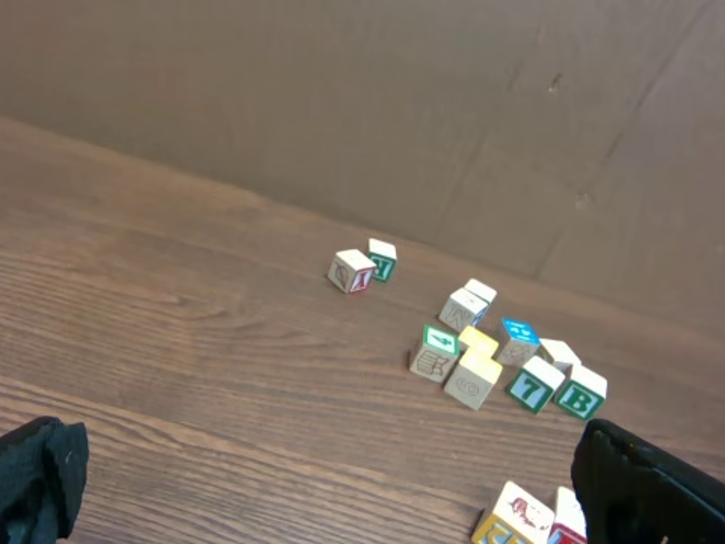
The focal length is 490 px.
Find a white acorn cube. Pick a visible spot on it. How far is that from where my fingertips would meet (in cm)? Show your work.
Where the fingertips would meet: at (306, 447), depth ≈ 9.5 cm
White acorn cube: at (351, 269), depth ≈ 46.6 cm
Forward = object depth - fingertip depth = 46.6 - 9.5 = 37.1 cm
Right of the fingertips ≈ 3.9 cm
Down from the fingertips ≈ -3.7 cm
Straight-line distance = sqrt(forward^2 + right^2 + down^2) = sqrt(37.1^2 + 3.9^2 + (-3.7)^2) = 37.5 cm
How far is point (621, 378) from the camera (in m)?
0.496
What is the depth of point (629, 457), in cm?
7.8
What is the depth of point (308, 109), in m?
0.571
